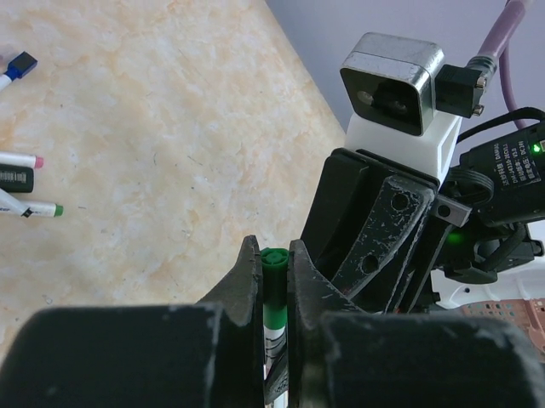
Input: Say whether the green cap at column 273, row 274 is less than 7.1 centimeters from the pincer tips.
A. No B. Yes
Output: B
